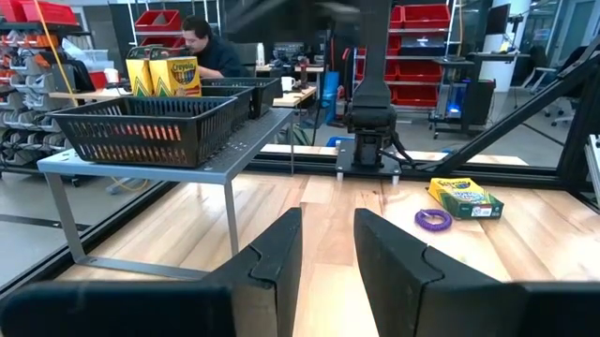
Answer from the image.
I need the actual distance from the surface at x=27, y=24 to the surface at x=505, y=130, not the on-screen one. In meters, please. A rough figure will do. Digits only.

2.8

Find the depth of the surface at x=292, y=71. In meters, please. A rough figure will do. Digits only.

2.3

Which is more close to camera, the surface at x=278, y=247 or the surface at x=470, y=148?

surface at x=278, y=247

Give me the range from the camera to the surface at x=2, y=140. In meters, please. A rough figure will do. Digits only.

2.4

